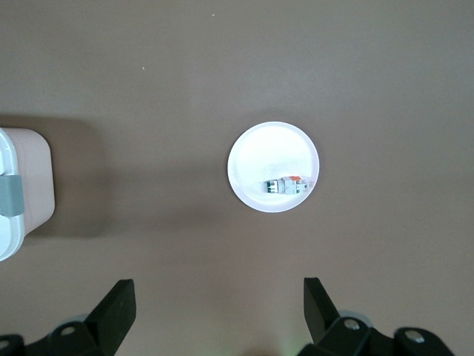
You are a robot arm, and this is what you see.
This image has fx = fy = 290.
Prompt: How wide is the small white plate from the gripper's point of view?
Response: approximately 18.7 centimetres

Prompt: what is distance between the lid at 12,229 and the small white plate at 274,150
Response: approximately 47.5 centimetres

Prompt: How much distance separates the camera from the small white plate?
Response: approximately 58.5 centimetres

